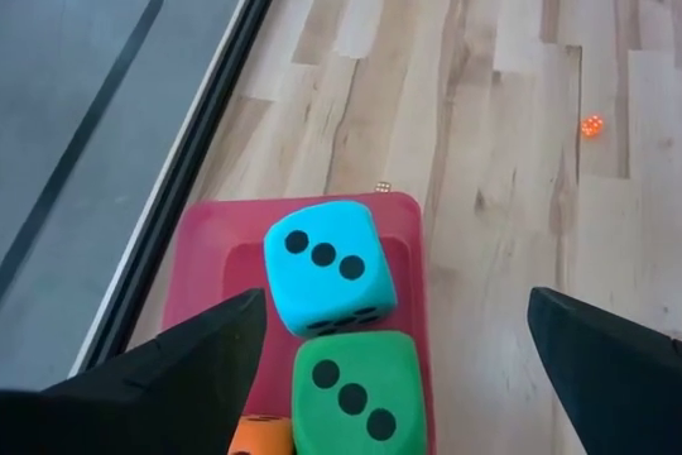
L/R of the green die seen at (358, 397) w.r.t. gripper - left
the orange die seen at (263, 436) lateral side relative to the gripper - left
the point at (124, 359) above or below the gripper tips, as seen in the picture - below
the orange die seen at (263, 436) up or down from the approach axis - down
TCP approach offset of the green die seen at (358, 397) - 9.6 cm
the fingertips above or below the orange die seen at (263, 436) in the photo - above
